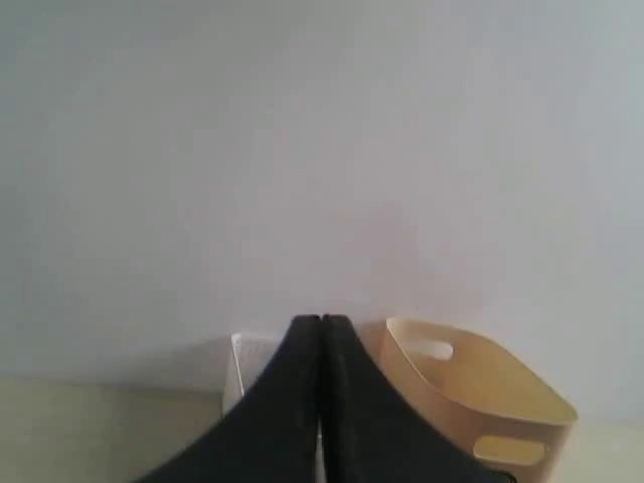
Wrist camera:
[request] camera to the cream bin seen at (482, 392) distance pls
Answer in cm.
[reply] The cream bin seen at (482, 392) sits about 70.3 centimetres away.
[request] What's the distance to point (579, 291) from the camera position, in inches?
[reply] It's 30.1 inches away.
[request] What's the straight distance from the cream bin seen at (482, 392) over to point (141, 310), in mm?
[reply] It's about 476 millimetres.
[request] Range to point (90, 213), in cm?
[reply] Roughly 57.4 centimetres.
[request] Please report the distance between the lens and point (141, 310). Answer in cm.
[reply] Looks like 61.1 centimetres.
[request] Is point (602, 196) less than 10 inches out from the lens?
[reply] no
